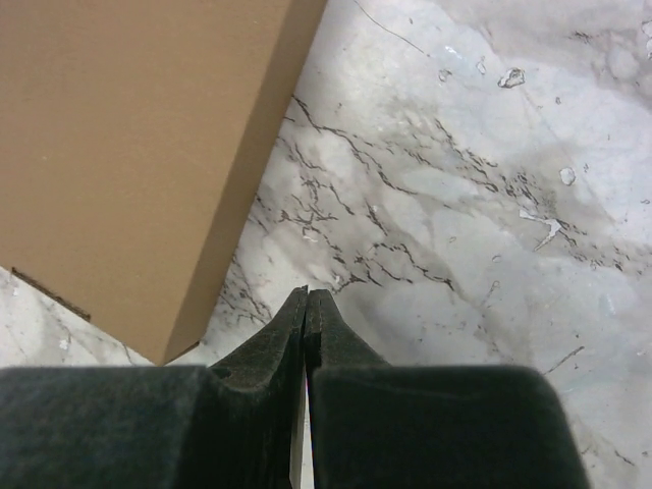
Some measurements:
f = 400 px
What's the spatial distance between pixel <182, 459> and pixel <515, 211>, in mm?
roughly 153 millimetres
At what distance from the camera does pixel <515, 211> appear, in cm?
Looks like 15.4 centimetres.
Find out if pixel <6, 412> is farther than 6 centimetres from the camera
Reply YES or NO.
NO.
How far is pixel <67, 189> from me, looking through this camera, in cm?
The camera is 17.1 centimetres from pixel <67, 189>.
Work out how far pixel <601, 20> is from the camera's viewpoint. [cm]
That's 13.8 centimetres.
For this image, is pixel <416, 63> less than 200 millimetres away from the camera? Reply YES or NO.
YES.
